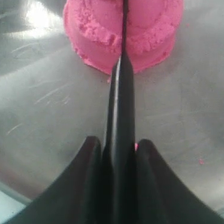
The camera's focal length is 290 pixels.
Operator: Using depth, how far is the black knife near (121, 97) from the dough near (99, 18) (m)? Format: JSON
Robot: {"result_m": 0.046}
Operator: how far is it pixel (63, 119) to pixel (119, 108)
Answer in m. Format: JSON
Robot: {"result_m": 0.068}
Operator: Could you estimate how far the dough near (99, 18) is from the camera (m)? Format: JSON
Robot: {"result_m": 0.145}
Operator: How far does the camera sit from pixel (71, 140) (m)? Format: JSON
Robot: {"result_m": 0.180}
